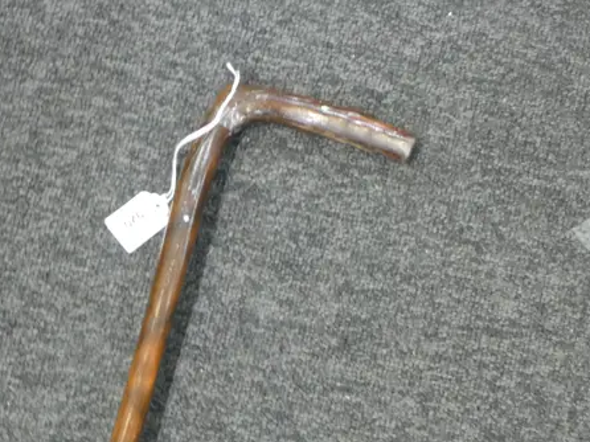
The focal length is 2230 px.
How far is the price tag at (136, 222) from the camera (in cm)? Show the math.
Endpoints: (113, 237), (166, 194)
True size: about 4.5 cm
Apparent size = sqrt((166 - 113)^2 + (237 - 194)^2) = 68 px
Depth = focal length * true size / apparent size = 2230 * 4.5 / 68 = 147.6 cm
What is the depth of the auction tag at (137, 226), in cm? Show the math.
Endpoints: (113, 237), (166, 194)
True size: about 4.5 cm
Apparent size = sqrt((166 - 113)^2 + (237 - 194)^2) = 68 px
Depth = focal length * true size / apparent size = 2230 * 4.5 / 68 = 147.6 cm
